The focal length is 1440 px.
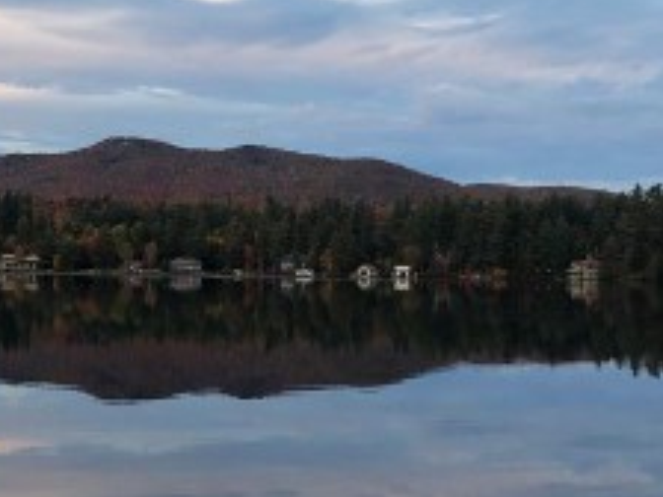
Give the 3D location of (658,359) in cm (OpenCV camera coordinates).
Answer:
(1178, 404, 5302)

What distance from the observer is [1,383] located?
125 feet

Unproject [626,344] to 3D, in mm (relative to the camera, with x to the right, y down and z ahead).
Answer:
(12399, 4098, 61927)

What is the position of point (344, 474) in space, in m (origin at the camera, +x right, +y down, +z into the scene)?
(0.21, 3.76, 23.87)

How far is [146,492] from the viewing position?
70.5 ft

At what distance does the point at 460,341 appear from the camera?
62258 millimetres

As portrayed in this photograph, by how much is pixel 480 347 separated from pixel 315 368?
1401 cm

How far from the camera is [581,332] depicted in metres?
71.7

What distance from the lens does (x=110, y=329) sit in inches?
2566

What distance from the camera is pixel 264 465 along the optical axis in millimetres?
24477

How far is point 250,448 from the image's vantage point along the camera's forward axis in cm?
2668

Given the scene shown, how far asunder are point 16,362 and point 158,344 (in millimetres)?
10892

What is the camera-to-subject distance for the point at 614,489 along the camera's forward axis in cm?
2354

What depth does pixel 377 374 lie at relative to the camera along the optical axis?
43.9 meters
